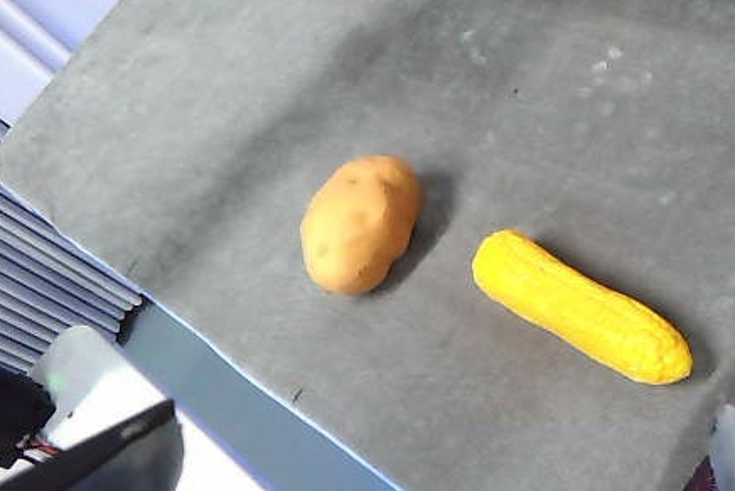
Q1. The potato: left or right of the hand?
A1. Going by the photo, left.

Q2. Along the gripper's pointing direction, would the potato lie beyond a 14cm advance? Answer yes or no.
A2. Yes

